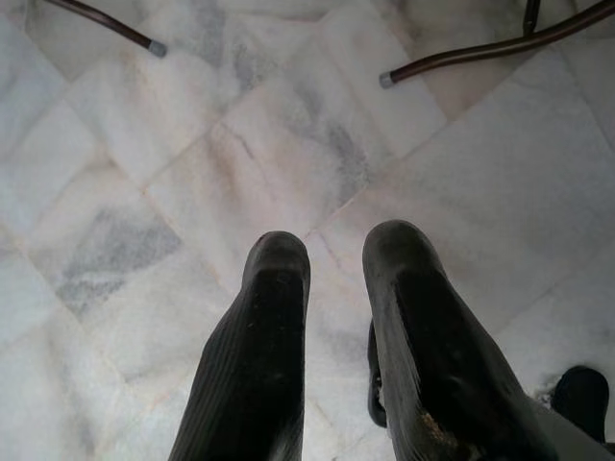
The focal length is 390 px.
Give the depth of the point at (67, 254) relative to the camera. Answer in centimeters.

76.2cm

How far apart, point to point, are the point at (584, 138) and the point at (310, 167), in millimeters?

464mm

